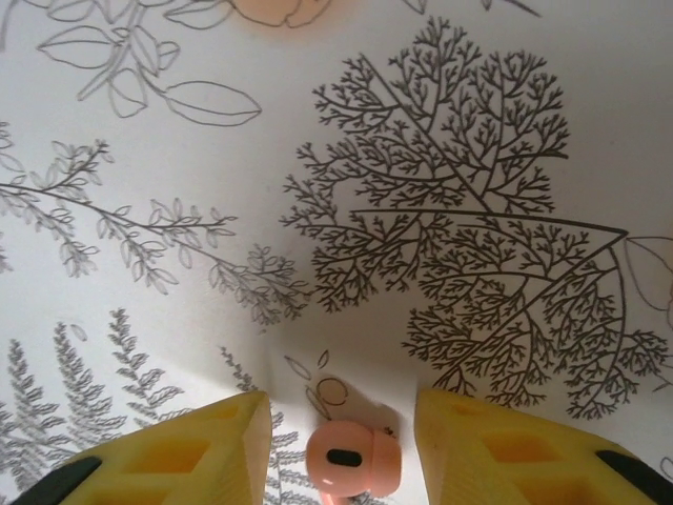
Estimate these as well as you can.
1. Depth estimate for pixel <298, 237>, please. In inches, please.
Approx. 3.4 in.
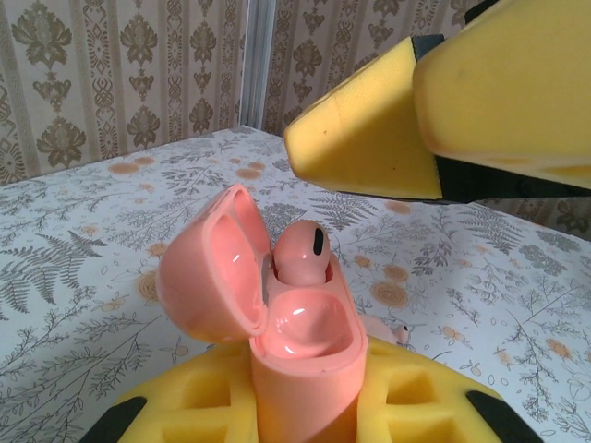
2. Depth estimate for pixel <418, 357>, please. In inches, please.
Approx. 2.9 in.
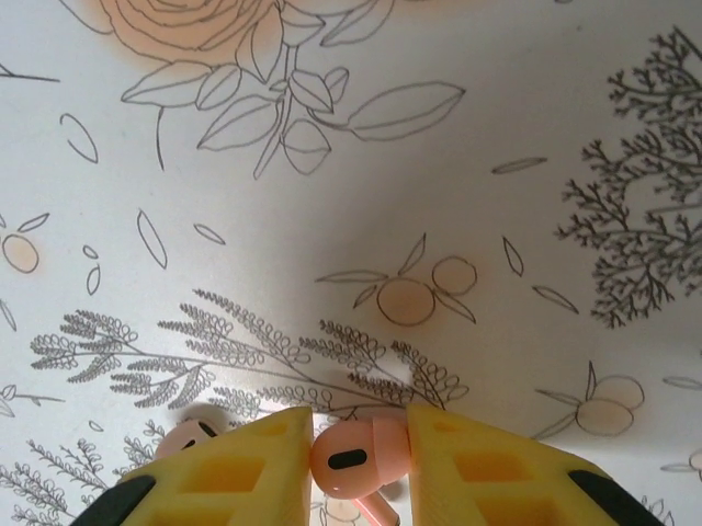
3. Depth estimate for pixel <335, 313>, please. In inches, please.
Approx. 3.6 in.
